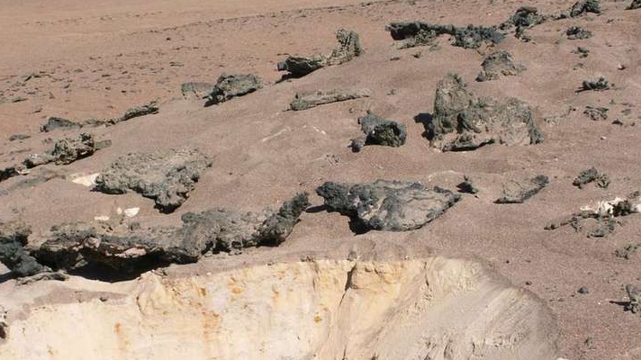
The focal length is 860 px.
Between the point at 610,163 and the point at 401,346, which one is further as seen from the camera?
the point at 610,163

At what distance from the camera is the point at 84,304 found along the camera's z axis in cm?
617

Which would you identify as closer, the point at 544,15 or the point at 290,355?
the point at 290,355

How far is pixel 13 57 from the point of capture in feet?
67.7

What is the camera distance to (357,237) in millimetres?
6534

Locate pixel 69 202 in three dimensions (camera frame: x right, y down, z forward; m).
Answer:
(-2.32, 0.20, 7.93)

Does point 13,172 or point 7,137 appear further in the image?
point 7,137

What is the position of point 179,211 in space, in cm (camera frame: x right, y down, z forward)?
(-124, 27, 754)

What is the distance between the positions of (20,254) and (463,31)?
21.1 ft

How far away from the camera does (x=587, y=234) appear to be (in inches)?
242

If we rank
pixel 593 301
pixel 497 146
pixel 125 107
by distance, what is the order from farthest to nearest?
pixel 125 107
pixel 497 146
pixel 593 301

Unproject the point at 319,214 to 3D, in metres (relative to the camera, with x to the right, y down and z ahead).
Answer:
(-0.01, 0.29, 7.10)

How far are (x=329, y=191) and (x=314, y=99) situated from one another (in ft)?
7.95

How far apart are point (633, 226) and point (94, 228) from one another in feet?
13.4

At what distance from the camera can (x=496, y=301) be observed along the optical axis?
549cm

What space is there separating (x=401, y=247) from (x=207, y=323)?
5.10ft

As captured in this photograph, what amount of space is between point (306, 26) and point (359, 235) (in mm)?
15432

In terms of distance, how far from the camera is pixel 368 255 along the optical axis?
624cm

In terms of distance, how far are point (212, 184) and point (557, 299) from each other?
3623 mm

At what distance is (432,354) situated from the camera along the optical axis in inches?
214

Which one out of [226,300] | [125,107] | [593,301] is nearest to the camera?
[593,301]

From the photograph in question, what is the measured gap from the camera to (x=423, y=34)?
11290mm

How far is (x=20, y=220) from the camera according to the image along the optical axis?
7.42 m
